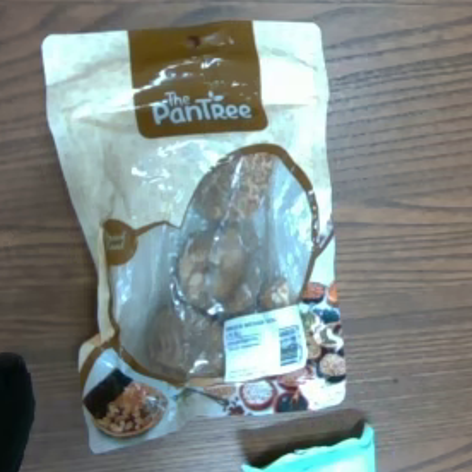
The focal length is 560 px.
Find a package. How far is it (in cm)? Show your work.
Position in the image: (188, 105)
Edges: (181, 28), (214, 414)
Apparent span = sqrt((214 - 181)^2 + (414 - 28)^2) = 387 px
Actual span: about 21.7 cm
Depth = focal length * actual span / apparent span = 560 * 21.7 / 387 = 31.4 cm
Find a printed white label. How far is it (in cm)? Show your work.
Position in the image: (265, 336)
Edges: (224, 352), (303, 336)
Apparent span = sqrt((303 - 224)^2 + (352 - 336)^2) = 81 px
Actual span: about 4.6 cm
Depth = focal length * actual span / apparent span = 560 * 4.6 / 81 = 31.8 cm
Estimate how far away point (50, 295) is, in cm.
31.3
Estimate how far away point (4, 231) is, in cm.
30.7
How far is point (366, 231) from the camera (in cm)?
34.9
